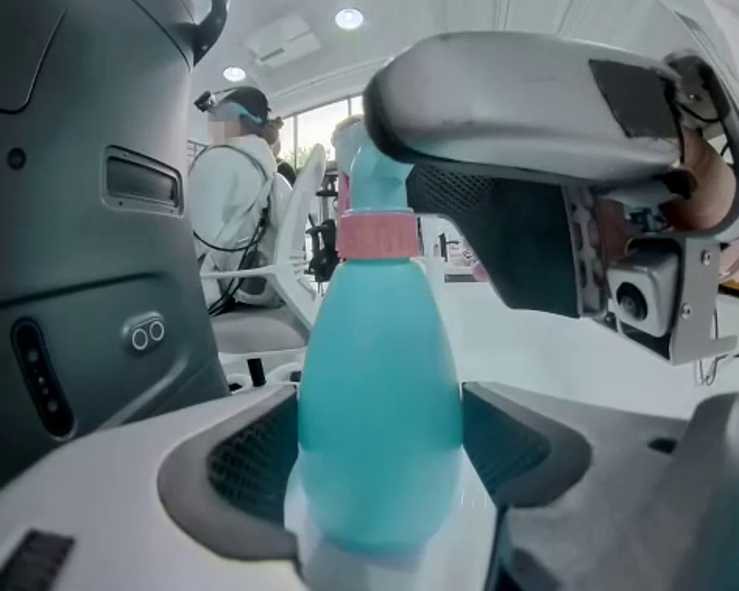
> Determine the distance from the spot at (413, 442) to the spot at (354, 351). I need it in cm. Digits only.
4.6
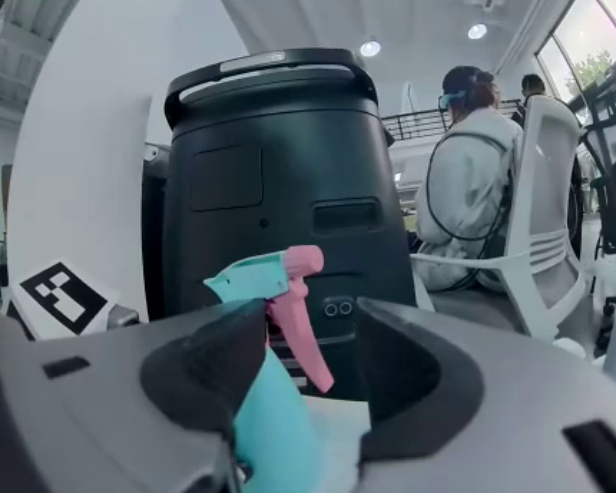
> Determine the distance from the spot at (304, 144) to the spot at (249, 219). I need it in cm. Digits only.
17.1
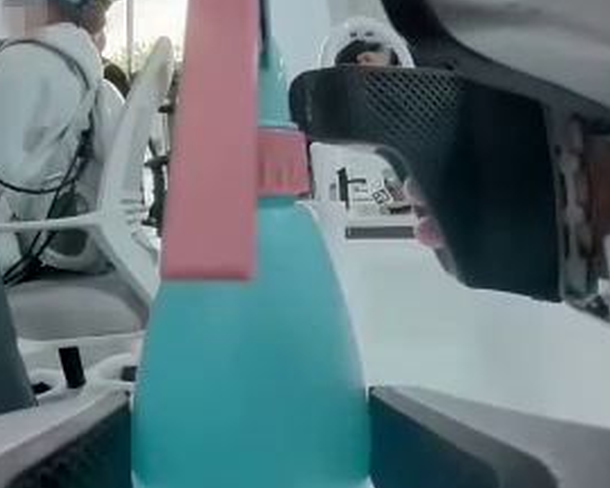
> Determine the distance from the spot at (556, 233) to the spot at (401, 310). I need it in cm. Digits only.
47.5
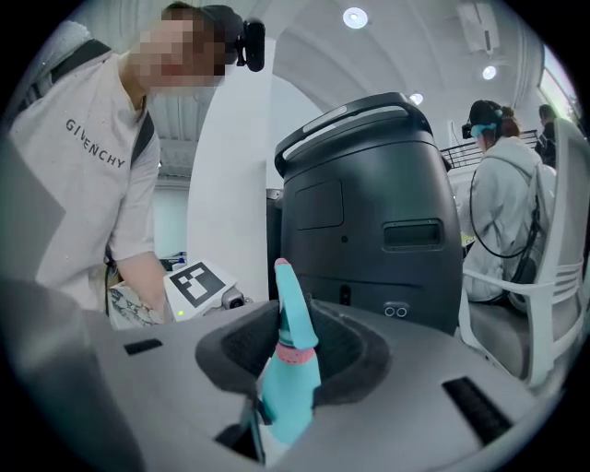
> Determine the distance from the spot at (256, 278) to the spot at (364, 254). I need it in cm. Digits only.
32.0
